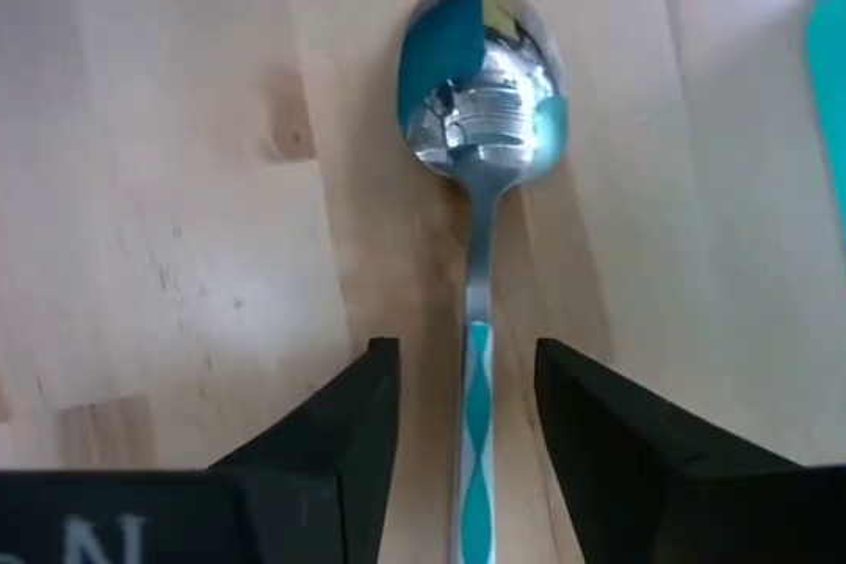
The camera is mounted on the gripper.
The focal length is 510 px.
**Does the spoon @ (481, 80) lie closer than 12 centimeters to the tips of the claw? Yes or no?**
Yes.

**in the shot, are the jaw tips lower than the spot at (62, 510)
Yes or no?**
No.

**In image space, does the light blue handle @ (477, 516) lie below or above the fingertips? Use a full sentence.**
The light blue handle @ (477, 516) appears below the fingertips in the picture.

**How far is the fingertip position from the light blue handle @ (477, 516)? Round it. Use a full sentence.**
Distance from the claw tips to the light blue handle @ (477, 516) is estimated at 0.03 meters.

